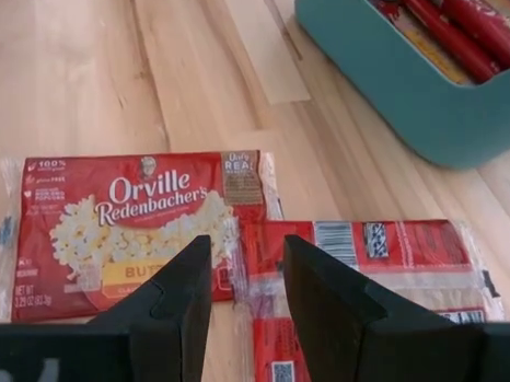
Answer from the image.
### If the packet at pixel 418,255 started tipping sideways toward the barcode at pixel 333,232, which side of the packet at pixel 418,255, right or left as the camera sees it, would need a brace?
Left.

### In the camera's view, which way would the barcode at pixel 333,232 need to slide to line up with the packet at pixel 418,255: right or left?
Right.

### To move the popcorn bag at pixel 116,210 off the picture by the shortest route, should it be slid right or left?
Left.

